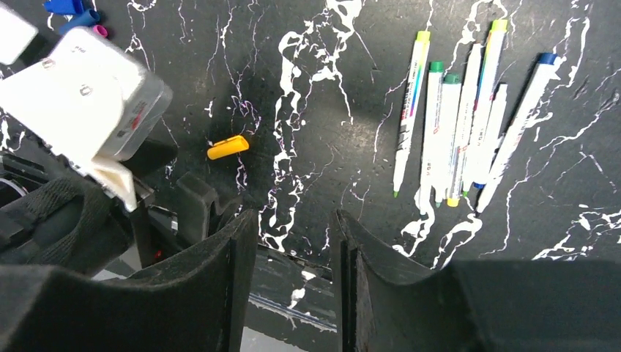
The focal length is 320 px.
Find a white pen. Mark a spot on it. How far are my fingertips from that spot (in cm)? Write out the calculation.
Where the fingertips would meet: at (293, 216), depth ≈ 14.9 cm
White pen: at (544, 73), depth ≈ 22.0 cm
Ahead = object depth - fingertip depth = 22.0 - 14.9 = 7.1 cm
Right of the fingertips ≈ 17.2 cm
Down from the fingertips ≈ -9.1 cm
Total distance = √(ahead² + right² + down²) = √(7.1² + 17.2² + (-9.1)²) = 20.7 cm
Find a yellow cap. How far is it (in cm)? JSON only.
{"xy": [231, 146], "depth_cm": 29.8}
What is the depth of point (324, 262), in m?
0.337
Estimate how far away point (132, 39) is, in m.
0.290
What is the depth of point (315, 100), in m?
0.273
